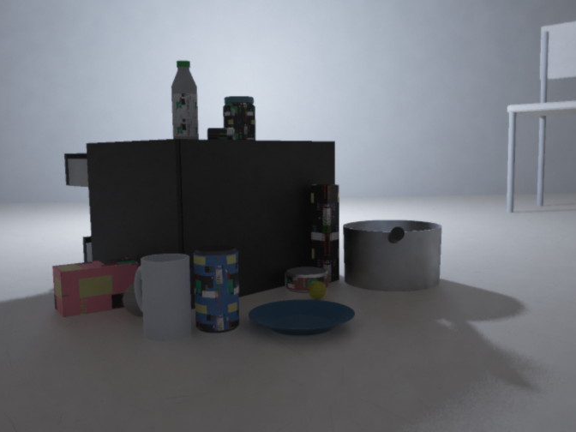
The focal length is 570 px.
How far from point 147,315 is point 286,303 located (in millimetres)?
233

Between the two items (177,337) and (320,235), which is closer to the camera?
(177,337)

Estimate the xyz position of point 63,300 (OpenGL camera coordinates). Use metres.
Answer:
(-0.368, -0.138, -0.936)

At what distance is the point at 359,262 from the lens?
3.610 ft

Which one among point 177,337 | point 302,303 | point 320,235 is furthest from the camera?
point 320,235

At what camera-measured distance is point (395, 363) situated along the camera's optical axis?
2.323 ft

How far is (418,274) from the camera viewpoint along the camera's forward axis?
1076 mm

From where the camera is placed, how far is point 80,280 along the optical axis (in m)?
0.949

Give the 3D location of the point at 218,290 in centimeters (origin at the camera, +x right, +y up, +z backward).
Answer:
(-10.2, -10.8, -83.1)

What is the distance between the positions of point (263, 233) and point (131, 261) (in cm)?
24.6

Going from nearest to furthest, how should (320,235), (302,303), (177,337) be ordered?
(177,337) → (302,303) → (320,235)

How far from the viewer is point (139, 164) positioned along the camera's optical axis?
1015mm

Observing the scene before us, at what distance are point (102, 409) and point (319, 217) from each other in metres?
0.645

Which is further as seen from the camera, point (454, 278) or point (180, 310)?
point (454, 278)

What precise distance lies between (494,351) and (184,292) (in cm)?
43.3

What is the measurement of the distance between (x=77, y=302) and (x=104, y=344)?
177 millimetres

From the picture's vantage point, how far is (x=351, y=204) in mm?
2955

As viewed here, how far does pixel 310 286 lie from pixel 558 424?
20.90 inches

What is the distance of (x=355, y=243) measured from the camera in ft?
3.625

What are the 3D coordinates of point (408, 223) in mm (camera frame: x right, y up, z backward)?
(264, -16, -1239)

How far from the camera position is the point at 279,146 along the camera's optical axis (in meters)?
1.099

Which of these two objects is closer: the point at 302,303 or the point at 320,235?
the point at 302,303

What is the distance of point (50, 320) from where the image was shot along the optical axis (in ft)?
3.036
